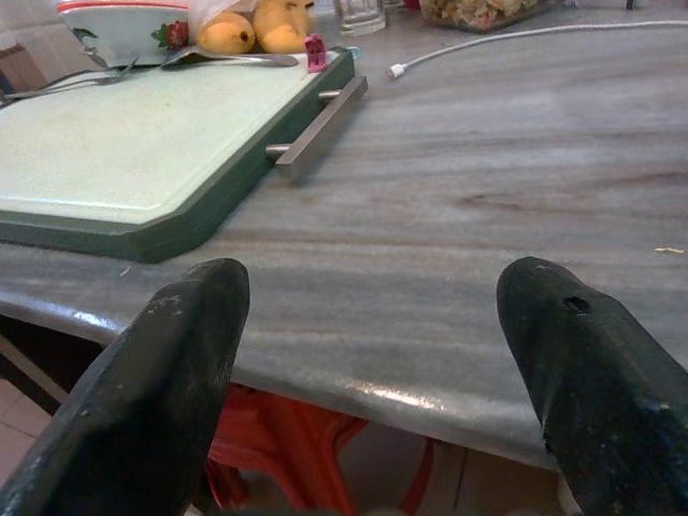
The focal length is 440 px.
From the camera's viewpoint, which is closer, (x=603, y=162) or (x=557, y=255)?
(x=557, y=255)

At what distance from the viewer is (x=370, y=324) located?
0.17 meters

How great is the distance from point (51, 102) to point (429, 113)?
1.336 feet

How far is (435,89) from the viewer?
0.34 m

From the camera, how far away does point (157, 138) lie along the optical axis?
317 millimetres

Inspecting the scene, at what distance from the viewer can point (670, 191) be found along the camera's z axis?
0.19m

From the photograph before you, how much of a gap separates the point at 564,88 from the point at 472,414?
0.845 ft

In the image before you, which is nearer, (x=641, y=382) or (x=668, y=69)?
(x=641, y=382)

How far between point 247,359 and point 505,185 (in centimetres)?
15.3

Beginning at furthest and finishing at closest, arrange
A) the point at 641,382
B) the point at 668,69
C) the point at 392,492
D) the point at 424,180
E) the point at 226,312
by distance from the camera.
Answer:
the point at 392,492
the point at 668,69
the point at 424,180
the point at 226,312
the point at 641,382

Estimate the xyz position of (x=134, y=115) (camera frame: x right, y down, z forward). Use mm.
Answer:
(-178, -123, 369)

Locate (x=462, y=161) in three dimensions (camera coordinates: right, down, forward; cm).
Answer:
(6.8, -5.6, 24.9)

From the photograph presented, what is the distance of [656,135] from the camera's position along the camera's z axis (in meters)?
0.23

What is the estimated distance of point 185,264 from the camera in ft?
0.74

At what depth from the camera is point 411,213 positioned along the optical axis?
0.22 metres

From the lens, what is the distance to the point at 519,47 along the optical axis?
0.38 meters

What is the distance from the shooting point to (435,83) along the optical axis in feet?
1.16

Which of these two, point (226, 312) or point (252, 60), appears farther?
point (252, 60)

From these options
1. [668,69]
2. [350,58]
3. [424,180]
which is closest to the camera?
[424,180]

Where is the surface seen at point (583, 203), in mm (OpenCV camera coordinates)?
(111, -26, 200)

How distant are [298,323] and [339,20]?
47.5 centimetres

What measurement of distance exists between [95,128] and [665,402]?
0.42 meters

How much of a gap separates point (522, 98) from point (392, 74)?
122 millimetres
